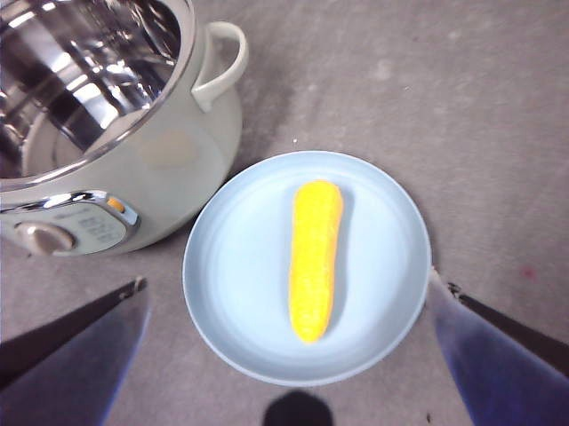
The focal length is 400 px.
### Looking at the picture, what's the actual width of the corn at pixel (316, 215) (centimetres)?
3.3 centimetres.

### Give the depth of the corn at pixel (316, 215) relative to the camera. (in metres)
0.317 metres.

